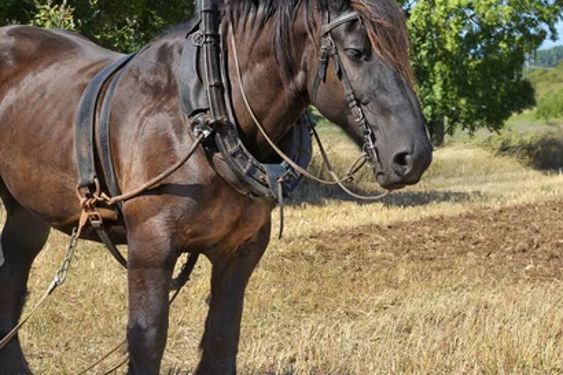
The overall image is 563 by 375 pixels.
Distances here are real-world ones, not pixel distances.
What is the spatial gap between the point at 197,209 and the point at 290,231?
7989 millimetres

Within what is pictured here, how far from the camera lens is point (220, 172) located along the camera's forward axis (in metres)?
3.95

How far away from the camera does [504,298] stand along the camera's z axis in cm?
786

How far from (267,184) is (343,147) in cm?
1833

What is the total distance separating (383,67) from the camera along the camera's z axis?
146 inches

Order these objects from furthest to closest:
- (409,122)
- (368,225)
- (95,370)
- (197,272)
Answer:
(368,225)
(197,272)
(95,370)
(409,122)

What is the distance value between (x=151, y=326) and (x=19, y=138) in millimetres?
1427

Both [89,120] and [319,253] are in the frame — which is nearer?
[89,120]

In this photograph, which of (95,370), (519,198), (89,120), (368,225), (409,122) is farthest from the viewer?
(519,198)

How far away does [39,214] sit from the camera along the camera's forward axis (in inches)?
193

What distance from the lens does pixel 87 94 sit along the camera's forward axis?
14.7 ft

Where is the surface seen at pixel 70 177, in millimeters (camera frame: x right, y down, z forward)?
(-1027, -47, 4552)

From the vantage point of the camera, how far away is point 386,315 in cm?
733

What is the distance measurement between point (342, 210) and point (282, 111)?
10.5 meters

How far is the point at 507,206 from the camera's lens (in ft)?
52.5

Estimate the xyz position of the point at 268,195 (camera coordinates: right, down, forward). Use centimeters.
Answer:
(-5, 3, 389)

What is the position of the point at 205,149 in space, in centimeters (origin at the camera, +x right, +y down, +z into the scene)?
(-32, -16, 397)

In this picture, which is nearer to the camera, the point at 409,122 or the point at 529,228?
the point at 409,122

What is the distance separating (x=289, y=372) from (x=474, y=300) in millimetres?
2537

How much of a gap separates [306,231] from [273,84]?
8.11 meters

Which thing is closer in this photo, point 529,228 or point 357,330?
point 357,330

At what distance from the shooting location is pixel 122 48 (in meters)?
13.8

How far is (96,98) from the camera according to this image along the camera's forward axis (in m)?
4.44
